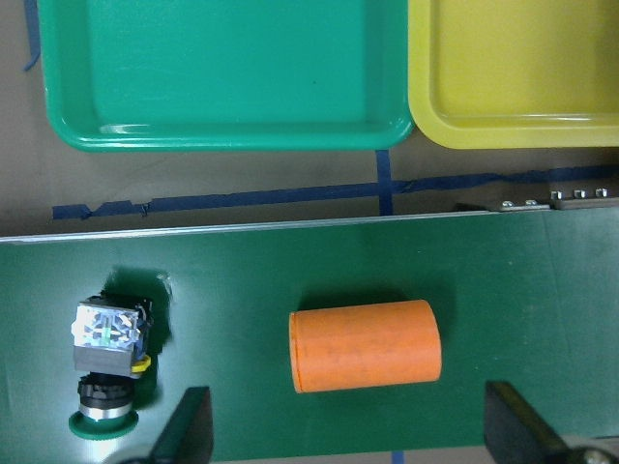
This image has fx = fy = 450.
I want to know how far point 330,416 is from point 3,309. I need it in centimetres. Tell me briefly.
Point 330,416 and point 3,309 sit about 21.3 centimetres from each other.

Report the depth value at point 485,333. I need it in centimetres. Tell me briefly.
From the viewpoint of this photo, point 485,333 is 28.2 centimetres away.

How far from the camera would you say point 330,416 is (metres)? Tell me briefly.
The range from the camera to point 330,416 is 0.287 metres.

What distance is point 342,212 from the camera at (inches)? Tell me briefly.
From where the picture was taken, point 342,212 is about 13.3 inches away.

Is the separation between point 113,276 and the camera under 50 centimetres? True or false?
True

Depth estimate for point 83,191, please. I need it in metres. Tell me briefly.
The distance from the camera to point 83,191 is 0.333 metres.

